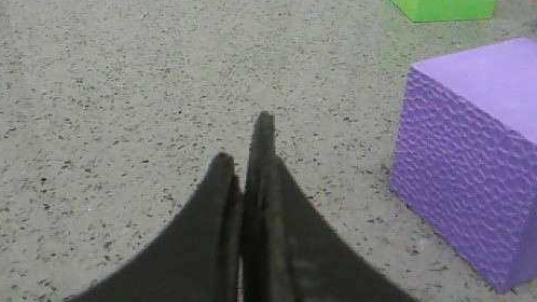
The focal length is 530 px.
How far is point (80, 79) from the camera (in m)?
0.30
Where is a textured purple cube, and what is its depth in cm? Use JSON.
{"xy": [495, 161], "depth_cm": 16.8}
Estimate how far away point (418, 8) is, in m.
0.38
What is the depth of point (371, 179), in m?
0.23
